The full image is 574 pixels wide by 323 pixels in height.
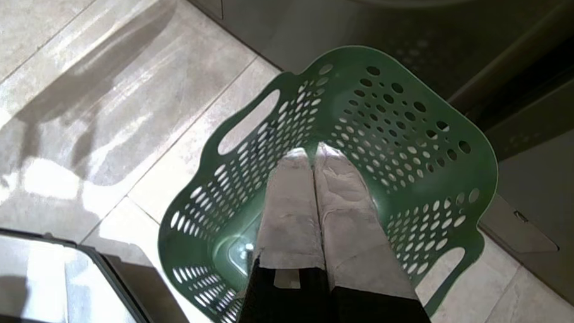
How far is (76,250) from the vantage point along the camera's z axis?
1.595ft

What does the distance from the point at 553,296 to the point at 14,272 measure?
36.39 inches

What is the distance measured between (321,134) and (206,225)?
0.253m

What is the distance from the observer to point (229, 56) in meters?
0.854

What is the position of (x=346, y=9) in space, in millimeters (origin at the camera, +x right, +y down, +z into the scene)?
(83, -210, 576)

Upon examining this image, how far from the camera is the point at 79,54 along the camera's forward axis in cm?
82.2

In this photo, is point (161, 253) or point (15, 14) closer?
point (161, 253)

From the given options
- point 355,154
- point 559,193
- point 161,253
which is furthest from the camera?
point 355,154

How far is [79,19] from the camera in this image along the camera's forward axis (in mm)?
844

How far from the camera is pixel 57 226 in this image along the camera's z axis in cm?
72.7

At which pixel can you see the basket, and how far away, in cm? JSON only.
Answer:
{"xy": [415, 157], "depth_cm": 60.1}

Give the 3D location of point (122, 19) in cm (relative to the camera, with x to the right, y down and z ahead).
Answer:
(-34.6, -29.6, 85.4)

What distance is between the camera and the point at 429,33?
0.525 m

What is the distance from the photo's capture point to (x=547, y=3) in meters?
0.414

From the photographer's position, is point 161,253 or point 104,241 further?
point 104,241

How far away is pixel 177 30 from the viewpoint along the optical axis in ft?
2.819

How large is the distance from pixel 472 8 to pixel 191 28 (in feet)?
1.911

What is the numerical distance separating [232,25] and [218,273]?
1.573 ft
